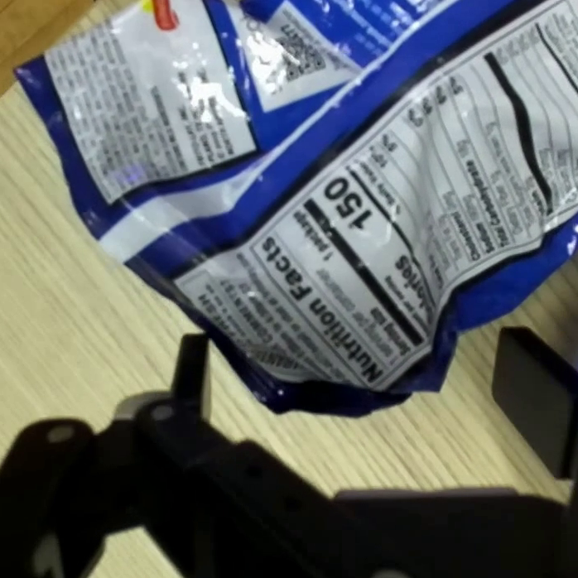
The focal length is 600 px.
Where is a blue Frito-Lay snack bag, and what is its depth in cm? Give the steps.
Pixel: (363, 241)
Edge pixels: (366, 66), (412, 391)
Size in pixels = √((412 - 366)² + (391 - 66)²) = 328 px
Actual size ≈ 7.5 cm
Depth = focal length · actual size / size in pixels = 600 · 7.5 / 328 = 13.7 cm
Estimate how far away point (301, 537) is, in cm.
7.7
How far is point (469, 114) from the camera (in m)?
0.13
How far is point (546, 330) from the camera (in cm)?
18.8
